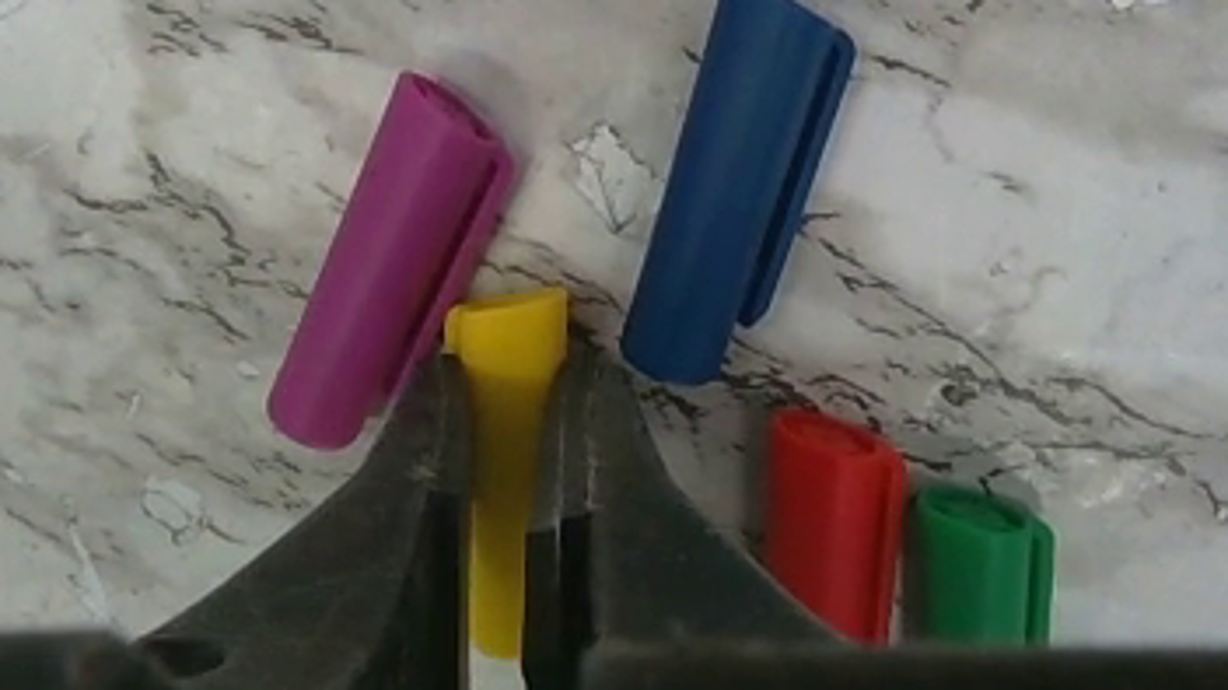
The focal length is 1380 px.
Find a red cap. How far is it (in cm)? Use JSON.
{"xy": [834, 474], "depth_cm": 14.1}
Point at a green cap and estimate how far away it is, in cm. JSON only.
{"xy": [988, 551], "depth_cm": 14.1}
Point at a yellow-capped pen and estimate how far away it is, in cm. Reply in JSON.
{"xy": [505, 341], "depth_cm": 14.1}
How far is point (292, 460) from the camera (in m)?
0.162
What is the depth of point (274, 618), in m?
0.080
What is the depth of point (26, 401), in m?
0.165
